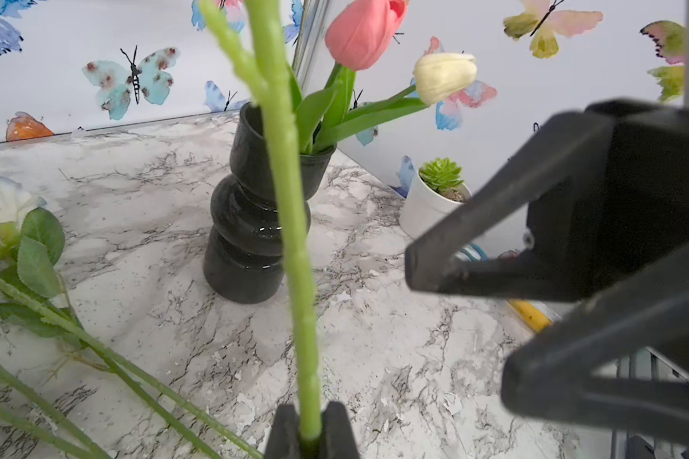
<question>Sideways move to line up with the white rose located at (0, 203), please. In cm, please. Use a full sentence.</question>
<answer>The lateral move that lines the hand up with the white rose located at (0, 203) is 25.9 centimeters to the left.</answer>
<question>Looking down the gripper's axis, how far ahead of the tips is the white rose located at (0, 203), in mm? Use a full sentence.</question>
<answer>The forward distance from the fingertips along the gripper's pointing direction to the white rose located at (0, 203) is 240 millimeters.</answer>
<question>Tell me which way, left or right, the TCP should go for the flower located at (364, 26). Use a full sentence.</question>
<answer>In this image, the flower located at (364, 26) sits on the gripper's right.</answer>
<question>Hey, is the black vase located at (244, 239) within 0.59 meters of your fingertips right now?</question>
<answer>yes</answer>
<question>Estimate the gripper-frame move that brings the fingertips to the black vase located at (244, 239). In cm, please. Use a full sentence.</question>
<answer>Measured from the fingertips in the gripper's frame, the black vase located at (244, 239) lies 5.0 centimeters to the left, 10.8 centimeters down and 24.6 centimeters forward.</answer>
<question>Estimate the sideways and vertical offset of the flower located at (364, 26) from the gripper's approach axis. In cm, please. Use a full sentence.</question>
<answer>To center the flower located at (364, 26) on the tool axis, the gripper moves 3.5 centimeters to the right and 7.1 centimeters up.</answer>
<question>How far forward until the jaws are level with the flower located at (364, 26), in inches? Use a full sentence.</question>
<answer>In the pointing direction, the distance still to close between the jaws and the flower located at (364, 26) is 6.2 inches.</answer>
